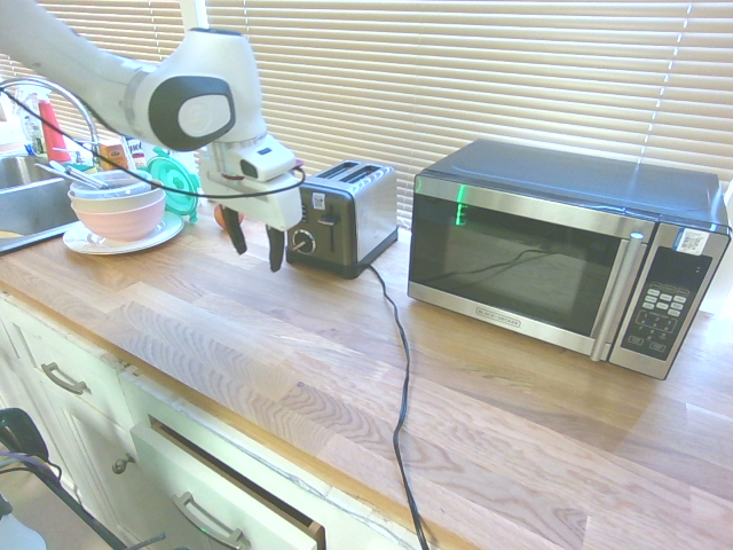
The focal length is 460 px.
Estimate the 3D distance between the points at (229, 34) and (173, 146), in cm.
15.0
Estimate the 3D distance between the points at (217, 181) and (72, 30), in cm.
25.2
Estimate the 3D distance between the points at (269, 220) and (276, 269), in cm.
10.1
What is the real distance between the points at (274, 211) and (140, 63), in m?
0.24
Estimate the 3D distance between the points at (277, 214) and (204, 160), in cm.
15.8
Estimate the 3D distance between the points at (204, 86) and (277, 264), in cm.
29.2
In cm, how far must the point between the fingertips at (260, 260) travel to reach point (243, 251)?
4.0
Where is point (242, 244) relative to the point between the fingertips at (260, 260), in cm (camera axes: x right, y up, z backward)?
-3.3, 2.8, -0.8
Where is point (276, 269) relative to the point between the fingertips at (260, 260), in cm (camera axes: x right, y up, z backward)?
3.3, -1.6, 3.2
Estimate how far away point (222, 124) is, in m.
0.55
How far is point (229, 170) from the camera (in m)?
0.63
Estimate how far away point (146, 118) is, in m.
0.51
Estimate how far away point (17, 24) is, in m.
0.44
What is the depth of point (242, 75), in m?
0.57
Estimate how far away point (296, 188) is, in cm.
63.6
